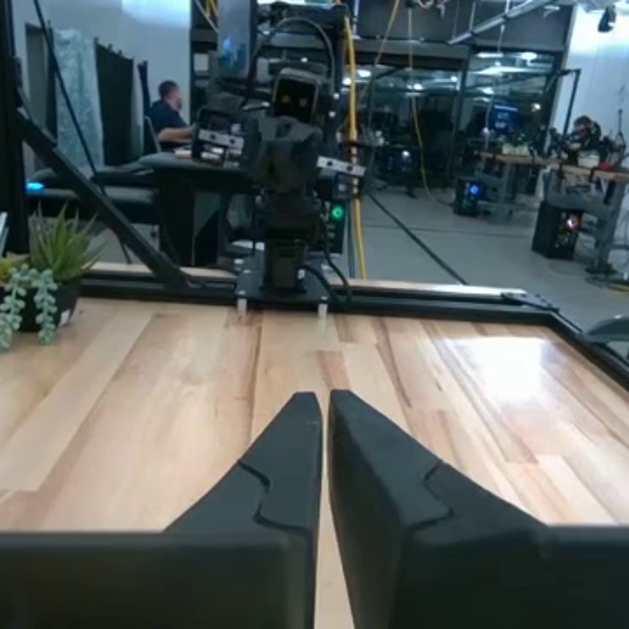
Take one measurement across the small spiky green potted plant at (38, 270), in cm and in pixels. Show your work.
Physical size ≈ 17.1 cm
Endpoints: (1, 353), (65, 211)
Apparent size = √((65 − 1)² + (353 − 211)²) = 156 px
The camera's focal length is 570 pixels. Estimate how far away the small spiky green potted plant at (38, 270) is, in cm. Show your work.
Depth = focal length × physical size ÷ apparent size = 570 × 17.1 ÷ 156 = 62.5 cm
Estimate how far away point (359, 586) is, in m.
0.08
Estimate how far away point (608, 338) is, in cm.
66.8
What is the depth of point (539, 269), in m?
4.80
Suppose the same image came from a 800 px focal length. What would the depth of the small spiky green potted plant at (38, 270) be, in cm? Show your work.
Depth = focal length × physical size ÷ apparent size = 800 × 17.1 ÷ 156 = 87.7 cm
